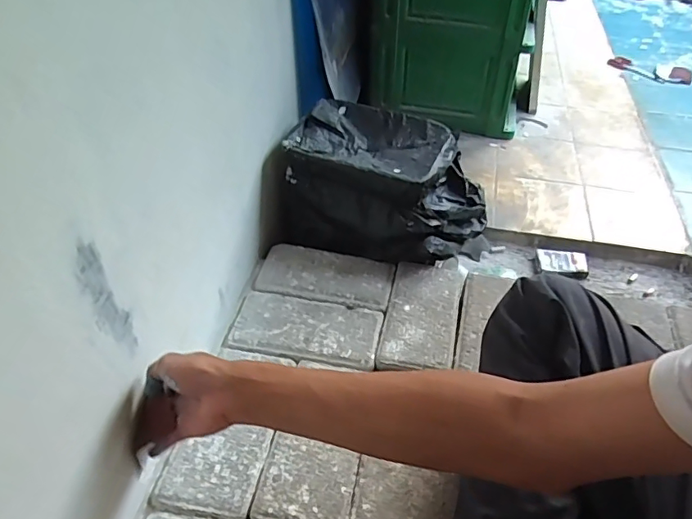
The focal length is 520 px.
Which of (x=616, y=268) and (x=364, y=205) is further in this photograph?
(x=616, y=268)

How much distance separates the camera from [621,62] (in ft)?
5.648

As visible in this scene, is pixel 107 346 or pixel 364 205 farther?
pixel 364 205

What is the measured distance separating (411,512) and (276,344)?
0.286 m

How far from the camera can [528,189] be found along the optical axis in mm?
1159

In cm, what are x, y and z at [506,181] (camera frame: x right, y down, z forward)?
(37.9, -18.5, 119.3)

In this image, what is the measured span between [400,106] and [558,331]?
944mm

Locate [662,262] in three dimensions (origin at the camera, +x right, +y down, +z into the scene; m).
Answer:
(0.655, 0.006, 1.023)

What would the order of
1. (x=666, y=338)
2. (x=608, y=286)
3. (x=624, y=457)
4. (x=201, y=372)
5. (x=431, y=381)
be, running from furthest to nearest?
1. (x=608, y=286)
2. (x=666, y=338)
3. (x=201, y=372)
4. (x=431, y=381)
5. (x=624, y=457)

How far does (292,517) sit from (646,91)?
1.618 metres

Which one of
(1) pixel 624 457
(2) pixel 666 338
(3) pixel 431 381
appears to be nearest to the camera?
(1) pixel 624 457

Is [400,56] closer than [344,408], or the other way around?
[344,408]

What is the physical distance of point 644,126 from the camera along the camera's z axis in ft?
4.595

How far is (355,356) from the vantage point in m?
0.722

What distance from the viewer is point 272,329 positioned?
0.750 metres

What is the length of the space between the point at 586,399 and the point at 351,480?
0.360 metres

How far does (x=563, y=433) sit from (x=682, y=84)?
1.733m

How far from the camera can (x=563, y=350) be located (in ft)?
1.674

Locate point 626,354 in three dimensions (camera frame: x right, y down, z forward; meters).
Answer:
(0.294, 0.100, 0.519)

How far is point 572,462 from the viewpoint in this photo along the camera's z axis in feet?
1.065

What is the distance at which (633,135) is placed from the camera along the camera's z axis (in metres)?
1.357

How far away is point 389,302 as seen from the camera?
796mm

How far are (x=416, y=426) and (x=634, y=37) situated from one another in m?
2.154
